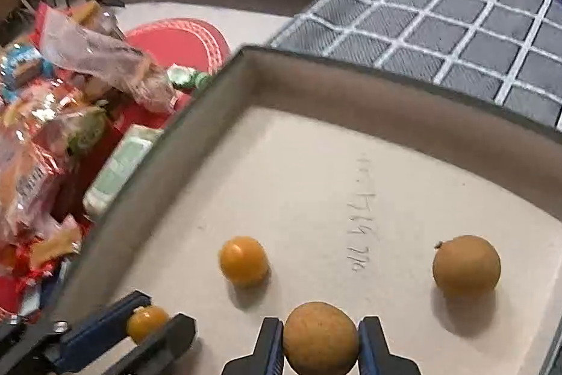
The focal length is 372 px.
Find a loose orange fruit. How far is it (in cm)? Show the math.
Location: (242, 261)
Edges: (235, 236), (252, 288)
Span in pixels = sqrt((252 - 235)^2 + (288 - 236)^2) = 55 px
Actual span: about 2.4 cm
Depth = focal length * actual span / span in pixels = 372 * 2.4 / 55 = 16.2 cm
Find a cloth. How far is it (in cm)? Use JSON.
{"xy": [508, 24], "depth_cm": 20.5}
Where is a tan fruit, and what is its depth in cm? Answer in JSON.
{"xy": [320, 348], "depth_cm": 10.5}
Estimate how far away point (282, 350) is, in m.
0.112
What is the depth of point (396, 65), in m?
0.210
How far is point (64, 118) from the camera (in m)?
0.435
